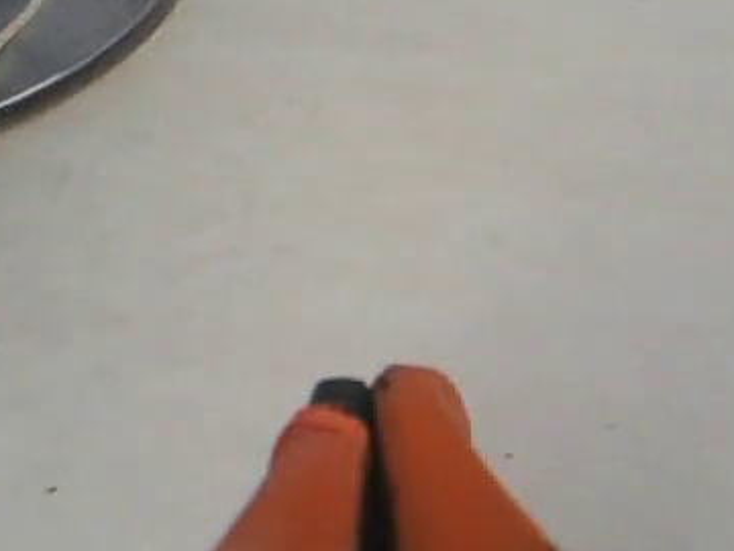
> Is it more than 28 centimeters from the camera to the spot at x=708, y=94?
yes
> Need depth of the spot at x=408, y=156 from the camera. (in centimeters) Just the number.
39.6
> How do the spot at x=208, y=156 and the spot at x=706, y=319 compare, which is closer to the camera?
spot at x=706, y=319
